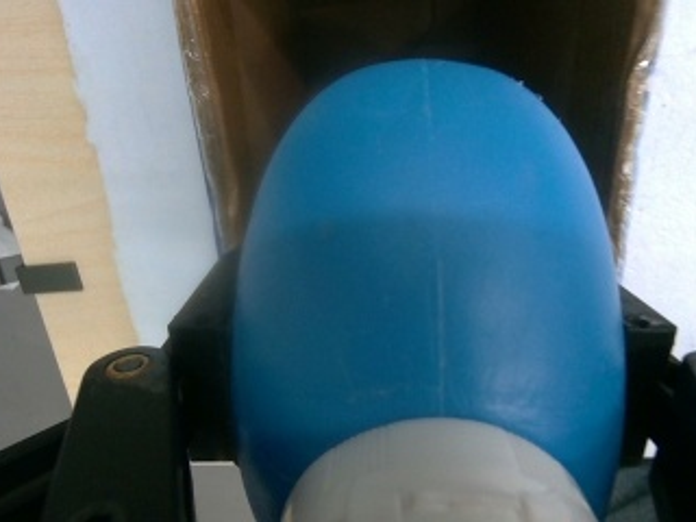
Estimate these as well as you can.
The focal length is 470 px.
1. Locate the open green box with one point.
Can't see any open green box
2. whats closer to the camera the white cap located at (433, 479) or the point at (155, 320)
white cap located at (433, 479)
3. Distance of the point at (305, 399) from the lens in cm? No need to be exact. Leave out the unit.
6
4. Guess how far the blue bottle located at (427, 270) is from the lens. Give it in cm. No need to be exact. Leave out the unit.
6
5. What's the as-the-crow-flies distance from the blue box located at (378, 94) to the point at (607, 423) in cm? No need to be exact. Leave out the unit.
Blue box not visible
